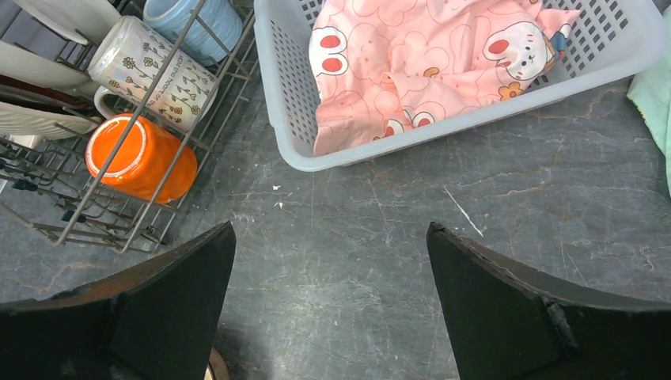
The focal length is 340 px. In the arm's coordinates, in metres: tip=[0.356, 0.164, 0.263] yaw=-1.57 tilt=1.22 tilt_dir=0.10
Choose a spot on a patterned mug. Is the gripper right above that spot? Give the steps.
Patterned mug: at (134, 49)
Spot straight below the gripper: (390, 275)
Gap right in the picture ≈ -0.243 m
Gap up in the picture ≈ 0.227 m
Picture right, in the arm's axes = (cos(yaw), sin(yaw)) = (cos(-1.57), sin(-1.57)) = (0.001, -1.000)
Picture up, in the arm's axes = (-sin(yaw), cos(yaw)) = (1.000, 0.001)
Move = gap right × picture right + gap up × picture up = -0.243 × (0.001, -1.000) + 0.227 × (1.000, 0.001) = (0.227, 0.243) m
New position = tip + move = (0.356, 0.164) + (0.227, 0.243) = (0.583, 0.407) m
Distance to move = √(0.227² + 0.243²) = 0.333 m
Lined up (within 0.02 m)? 0.333 ≥ 0.02, so no
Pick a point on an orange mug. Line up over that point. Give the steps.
Orange mug: at (141, 162)
Spot straight below the gripper: (390, 275)
Gap right in the picture ≈ -0.241 m
Gap up in the picture ≈ 0.110 m
Picture right, in the arm's axes = (cos(yaw), sin(yaw)) = (cos(-1.57), sin(-1.57)) = (0.001, -1.000)
Picture up, in the arm's axes = (-sin(yaw), cos(yaw)) = (1.000, 0.001)
Move = gap right × picture right + gap up × picture up = -0.241 × (0.001, -1.000) + 0.110 × (1.000, 0.001) = (0.110, 0.241) m
New position = tip + move = (0.356, 0.164) + (0.110, 0.241) = (0.466, 0.405) m
Distance to move = √(0.110² + 0.241²) = 0.265 m
Already lined up (within 0.02 m)? 0.265 ≥ 0.02, so no
